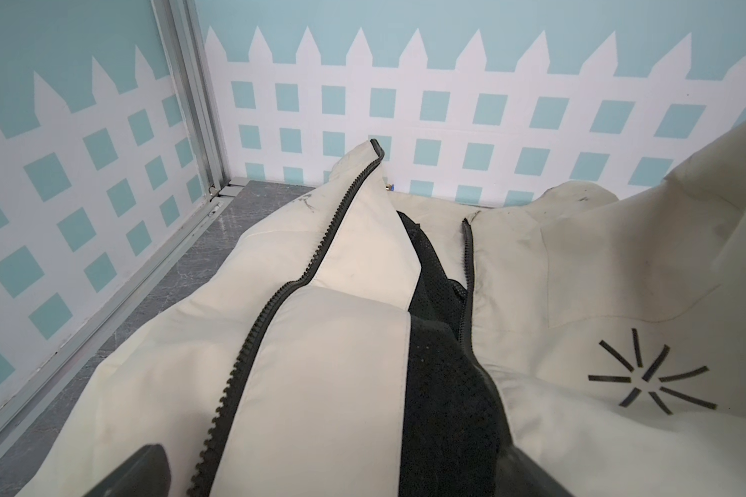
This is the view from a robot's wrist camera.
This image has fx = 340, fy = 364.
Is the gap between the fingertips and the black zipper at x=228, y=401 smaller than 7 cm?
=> Yes.
